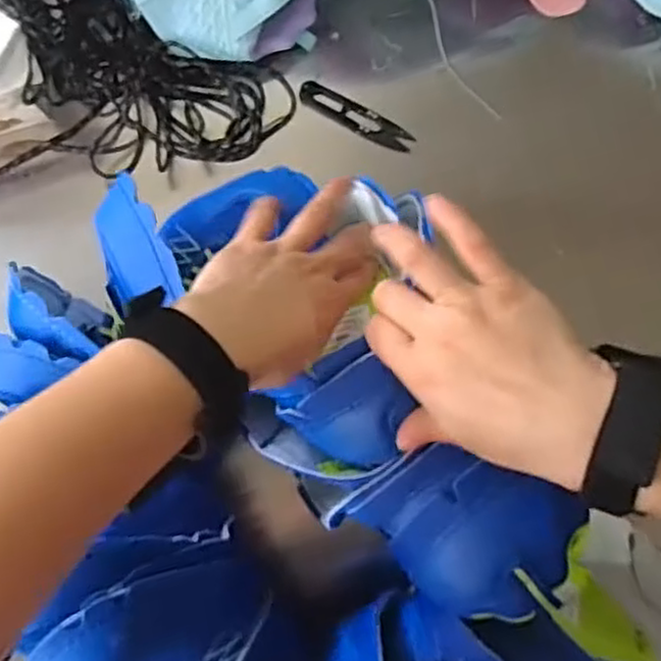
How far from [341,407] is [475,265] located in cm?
11.6

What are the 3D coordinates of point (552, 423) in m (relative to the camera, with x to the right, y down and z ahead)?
(0.093, 0.038, 0.315)

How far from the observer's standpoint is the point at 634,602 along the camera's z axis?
535 mm

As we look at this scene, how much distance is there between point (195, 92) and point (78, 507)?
404mm

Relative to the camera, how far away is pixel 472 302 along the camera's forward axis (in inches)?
13.39

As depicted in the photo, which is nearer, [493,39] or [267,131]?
[267,131]

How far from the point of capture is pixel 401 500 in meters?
0.425

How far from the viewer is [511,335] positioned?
0.332 meters

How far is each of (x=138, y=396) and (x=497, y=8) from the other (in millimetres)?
528

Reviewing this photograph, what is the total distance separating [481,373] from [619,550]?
0.293 m

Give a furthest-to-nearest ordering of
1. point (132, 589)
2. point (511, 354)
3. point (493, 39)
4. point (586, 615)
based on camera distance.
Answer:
point (493, 39) → point (586, 615) → point (132, 589) → point (511, 354)

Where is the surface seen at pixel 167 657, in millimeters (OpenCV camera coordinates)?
(-87, 172, 413)

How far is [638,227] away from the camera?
761 mm

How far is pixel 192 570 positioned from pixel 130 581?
3.7cm

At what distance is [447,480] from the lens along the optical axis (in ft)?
1.338

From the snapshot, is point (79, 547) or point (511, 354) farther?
point (511, 354)

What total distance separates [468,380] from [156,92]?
38.8 cm

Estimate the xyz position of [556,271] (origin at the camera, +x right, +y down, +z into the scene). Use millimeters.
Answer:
(256, -69, 827)

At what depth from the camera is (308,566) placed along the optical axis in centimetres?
63.1

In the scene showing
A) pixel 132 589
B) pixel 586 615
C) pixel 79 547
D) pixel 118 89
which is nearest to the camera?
pixel 79 547

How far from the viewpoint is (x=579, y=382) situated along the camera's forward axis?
31.8 centimetres

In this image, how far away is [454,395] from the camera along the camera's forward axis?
13.20 inches

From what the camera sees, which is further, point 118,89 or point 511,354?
point 118,89
